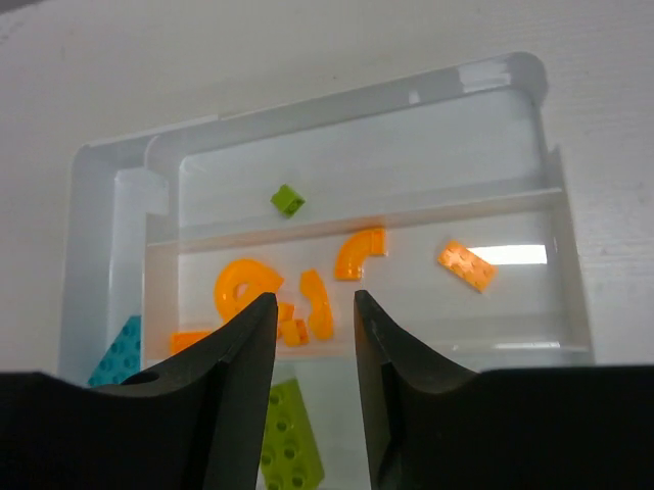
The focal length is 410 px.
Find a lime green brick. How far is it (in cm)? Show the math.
Location: (287, 199)
Edges: (278, 192), (296, 210)
Size in the image = √((296 − 278)² + (210 − 192)²) = 25 px
True size ≈ 1.7 cm
Distance = focal length × true size / size in the image = 410 × 1.7 / 25 = 27.9 cm
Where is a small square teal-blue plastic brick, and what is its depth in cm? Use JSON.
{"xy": [121, 361], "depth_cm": 29.0}
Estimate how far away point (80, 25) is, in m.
0.39
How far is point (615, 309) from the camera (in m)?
0.22
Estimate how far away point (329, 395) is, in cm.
25.7
